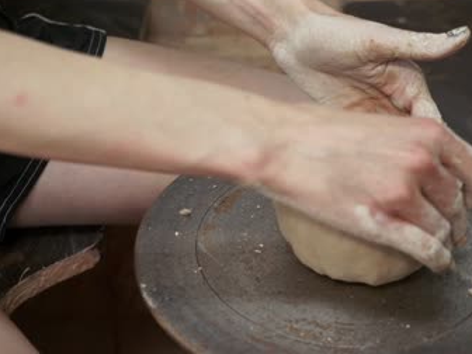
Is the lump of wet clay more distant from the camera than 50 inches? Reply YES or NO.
NO
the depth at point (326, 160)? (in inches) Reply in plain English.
The camera is 29.8 inches from point (326, 160).
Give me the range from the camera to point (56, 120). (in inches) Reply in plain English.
Point (56, 120) sits about 29.2 inches away.
